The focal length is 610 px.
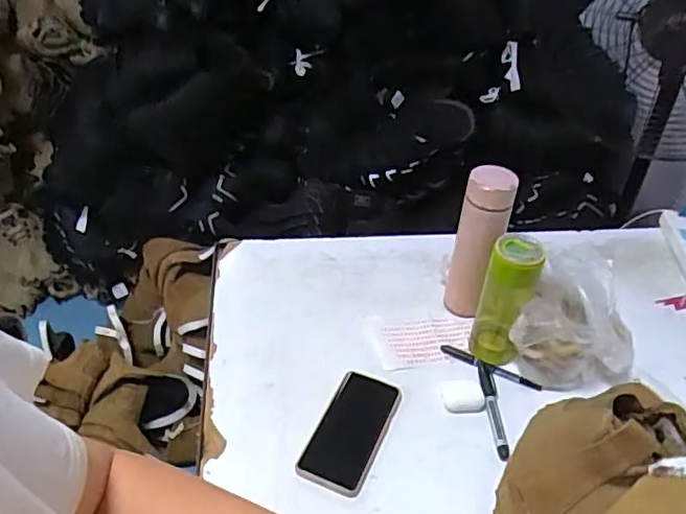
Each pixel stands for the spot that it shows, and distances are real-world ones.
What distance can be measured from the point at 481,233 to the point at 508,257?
89 mm

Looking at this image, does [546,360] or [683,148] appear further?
[683,148]

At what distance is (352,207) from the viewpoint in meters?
1.76

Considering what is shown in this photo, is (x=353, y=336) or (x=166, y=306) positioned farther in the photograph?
(x=166, y=306)

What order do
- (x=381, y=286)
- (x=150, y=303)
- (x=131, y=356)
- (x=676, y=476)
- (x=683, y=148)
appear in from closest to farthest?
(x=676, y=476), (x=381, y=286), (x=683, y=148), (x=131, y=356), (x=150, y=303)

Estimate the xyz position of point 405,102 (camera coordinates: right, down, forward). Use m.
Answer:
(0.190, -0.472, 1.876)

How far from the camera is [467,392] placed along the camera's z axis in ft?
2.69

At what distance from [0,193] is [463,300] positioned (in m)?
1.72

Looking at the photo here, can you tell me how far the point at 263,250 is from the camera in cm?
106.2

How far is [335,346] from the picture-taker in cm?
89.4

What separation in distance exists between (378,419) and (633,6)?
1.09 m

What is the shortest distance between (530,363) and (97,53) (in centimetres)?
169.3

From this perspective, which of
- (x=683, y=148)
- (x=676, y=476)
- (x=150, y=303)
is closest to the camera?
(x=676, y=476)

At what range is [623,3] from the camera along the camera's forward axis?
1307 millimetres

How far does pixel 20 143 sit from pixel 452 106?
1.45 m

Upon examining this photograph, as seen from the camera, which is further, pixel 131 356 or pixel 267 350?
pixel 131 356

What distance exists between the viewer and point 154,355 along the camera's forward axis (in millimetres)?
1754

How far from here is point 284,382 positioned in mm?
827

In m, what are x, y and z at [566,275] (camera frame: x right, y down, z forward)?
(0.325, 0.027, 0.894)

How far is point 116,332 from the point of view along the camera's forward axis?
5.416 feet

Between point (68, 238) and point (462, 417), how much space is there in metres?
1.60

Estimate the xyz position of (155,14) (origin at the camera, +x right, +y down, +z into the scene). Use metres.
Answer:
(-0.534, -0.691, 1.743)

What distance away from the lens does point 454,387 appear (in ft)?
2.72
